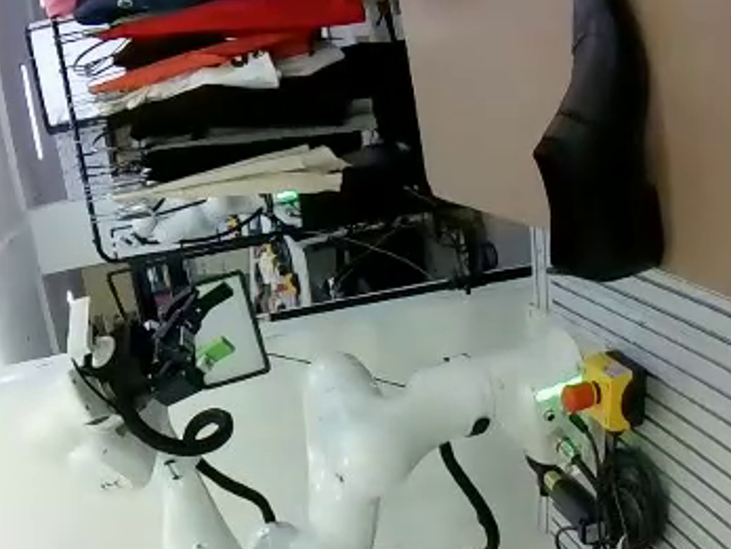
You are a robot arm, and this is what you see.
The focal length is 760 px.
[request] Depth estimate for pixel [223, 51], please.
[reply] ~200.6 centimeters
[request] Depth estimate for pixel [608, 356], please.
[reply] ~97.9 centimeters
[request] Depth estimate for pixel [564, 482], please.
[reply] ~114.4 centimeters
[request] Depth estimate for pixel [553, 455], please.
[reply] ~109.0 centimeters
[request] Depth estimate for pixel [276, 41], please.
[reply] ~205.5 centimeters
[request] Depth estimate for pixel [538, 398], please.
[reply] ~104.4 centimeters
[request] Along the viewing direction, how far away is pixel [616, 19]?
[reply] ~60.2 centimeters
